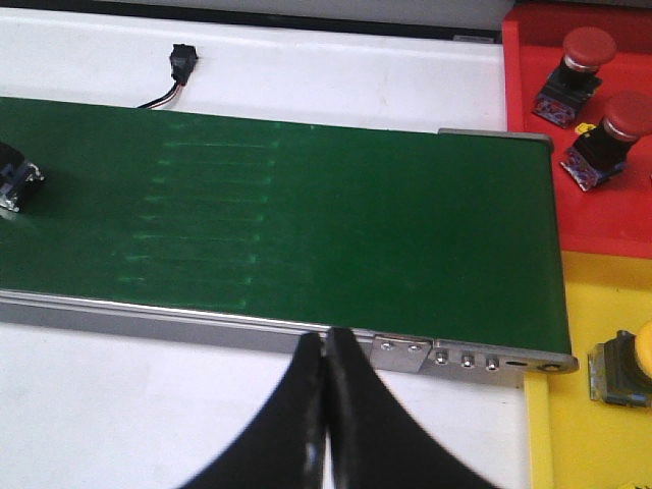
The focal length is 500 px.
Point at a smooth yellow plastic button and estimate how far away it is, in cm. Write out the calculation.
Pixel: (644, 338)
Edge pixels: (643, 326), (643, 371)
Size in pixels = 371 - 326 = 45 px
Actual size ≈ 2.4 cm
Distance = focal length * actual size / size in pixels = 500 * 2.4 / 45 = 26.7 cm
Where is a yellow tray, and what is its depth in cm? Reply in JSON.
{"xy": [589, 443], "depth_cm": 32.1}
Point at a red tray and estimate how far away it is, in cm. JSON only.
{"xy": [605, 219], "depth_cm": 39.5}
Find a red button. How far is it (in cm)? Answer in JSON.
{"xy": [589, 46], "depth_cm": 38.0}
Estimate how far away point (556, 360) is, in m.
0.279
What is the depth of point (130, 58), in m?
0.497
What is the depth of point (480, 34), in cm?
50.0
